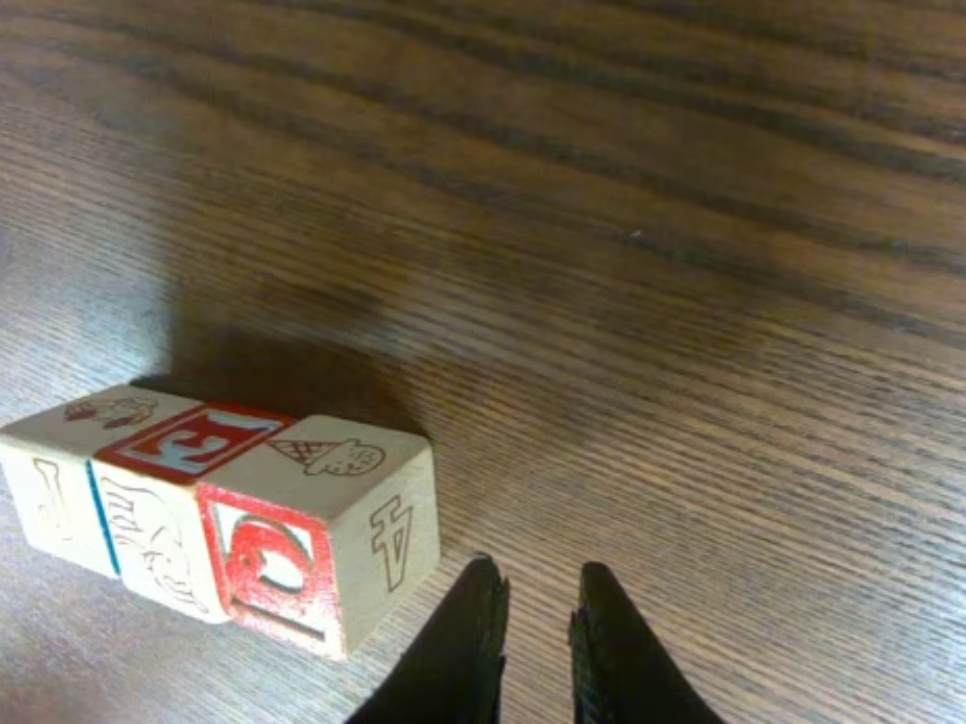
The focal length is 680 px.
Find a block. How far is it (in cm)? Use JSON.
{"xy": [51, 441], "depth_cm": 13.6}
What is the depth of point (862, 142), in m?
0.09
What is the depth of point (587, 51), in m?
0.10
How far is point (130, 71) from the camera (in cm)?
13.7
